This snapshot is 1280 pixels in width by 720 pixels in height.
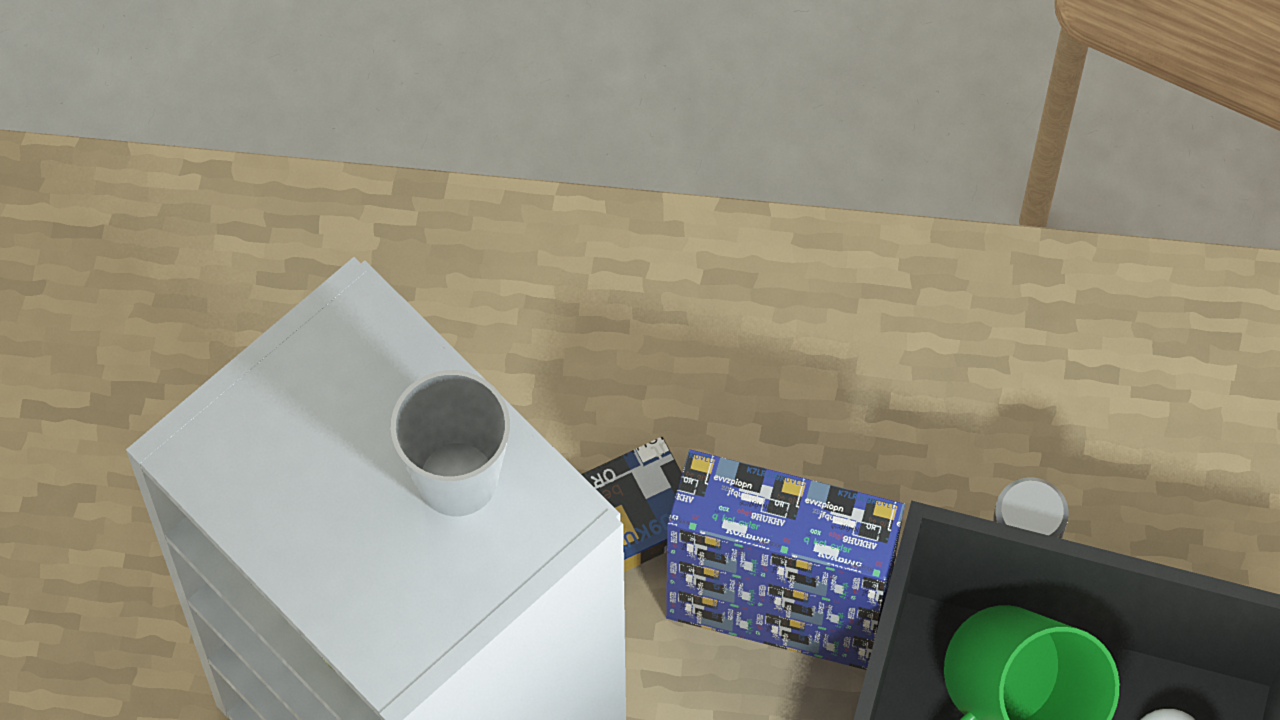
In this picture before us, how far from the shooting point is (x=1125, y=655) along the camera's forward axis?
2865 millimetres

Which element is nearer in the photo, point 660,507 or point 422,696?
point 422,696

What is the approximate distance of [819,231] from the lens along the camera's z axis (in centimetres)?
300.0

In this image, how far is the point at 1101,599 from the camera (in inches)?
109.57

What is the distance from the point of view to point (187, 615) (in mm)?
2645

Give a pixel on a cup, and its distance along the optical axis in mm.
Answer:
(452, 439), 2350 mm

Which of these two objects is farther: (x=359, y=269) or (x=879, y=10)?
(x=879, y=10)

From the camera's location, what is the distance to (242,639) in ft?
8.48

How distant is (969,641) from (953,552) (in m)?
0.07

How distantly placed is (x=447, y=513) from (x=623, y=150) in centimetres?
154.5

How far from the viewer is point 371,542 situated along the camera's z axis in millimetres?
2334

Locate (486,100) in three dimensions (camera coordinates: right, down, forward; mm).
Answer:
(-155, -263, 3868)

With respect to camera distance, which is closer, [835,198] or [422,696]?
[422,696]

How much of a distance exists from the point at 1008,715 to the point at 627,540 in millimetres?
317

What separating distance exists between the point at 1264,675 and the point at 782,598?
37.3 cm

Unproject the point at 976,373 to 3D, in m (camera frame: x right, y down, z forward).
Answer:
(0.260, 0.010, 2.954)

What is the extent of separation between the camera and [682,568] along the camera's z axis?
9.063 ft

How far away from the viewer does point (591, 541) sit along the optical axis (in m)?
2.33
